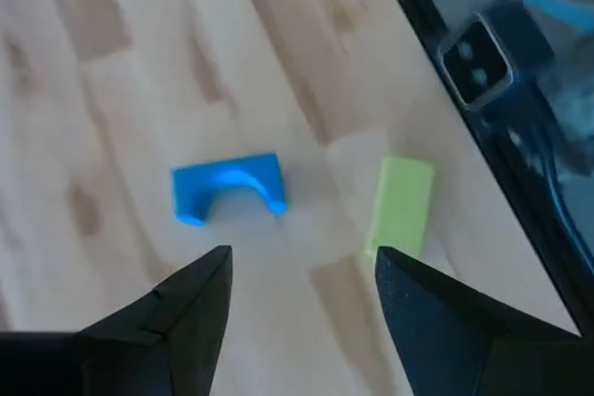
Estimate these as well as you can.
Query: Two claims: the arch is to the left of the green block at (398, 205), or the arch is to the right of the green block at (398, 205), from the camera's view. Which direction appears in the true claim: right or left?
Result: Left
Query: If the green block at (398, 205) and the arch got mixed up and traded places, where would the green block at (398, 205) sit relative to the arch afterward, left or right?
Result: Left
